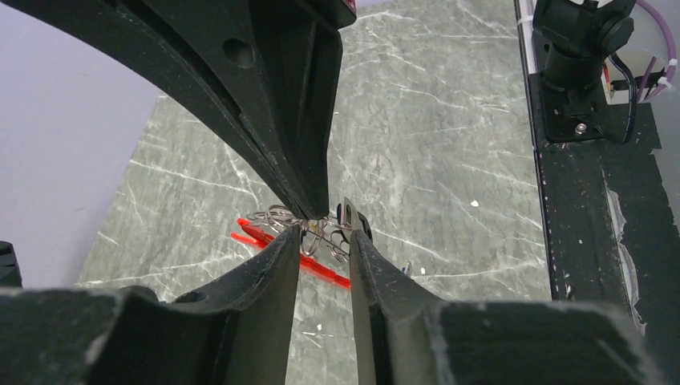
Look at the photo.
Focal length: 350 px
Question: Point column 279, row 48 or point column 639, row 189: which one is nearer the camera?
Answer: point column 279, row 48

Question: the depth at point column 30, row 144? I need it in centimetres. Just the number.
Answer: 52.6

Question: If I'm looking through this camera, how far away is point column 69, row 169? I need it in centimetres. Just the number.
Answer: 57.8

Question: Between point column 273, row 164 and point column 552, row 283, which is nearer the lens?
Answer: point column 273, row 164

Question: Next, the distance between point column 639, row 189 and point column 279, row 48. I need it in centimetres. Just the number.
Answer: 43.3

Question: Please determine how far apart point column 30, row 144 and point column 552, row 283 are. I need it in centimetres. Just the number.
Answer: 74.0

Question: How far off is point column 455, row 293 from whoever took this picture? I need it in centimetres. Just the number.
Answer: 39.2

